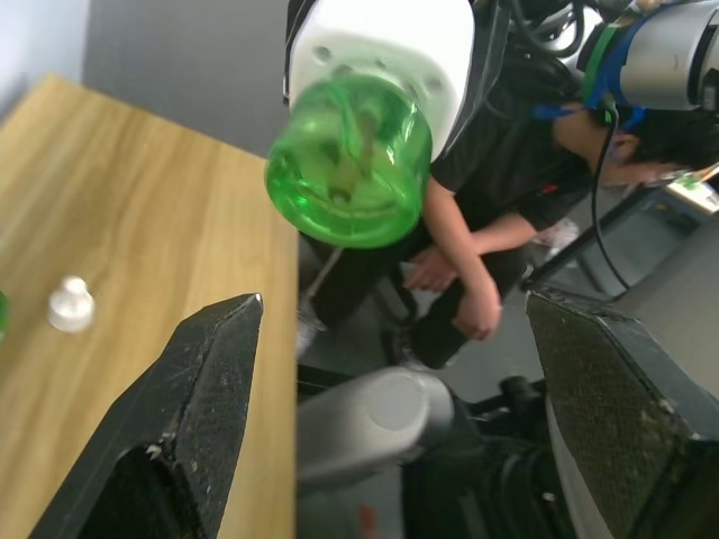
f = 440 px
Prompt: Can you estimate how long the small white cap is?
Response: Somewhere around 1.6 inches.

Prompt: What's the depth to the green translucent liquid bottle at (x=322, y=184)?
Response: Close to 4.7 inches.

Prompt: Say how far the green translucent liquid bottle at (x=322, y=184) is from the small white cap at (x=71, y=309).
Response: Roughly 11.2 inches in a straight line.

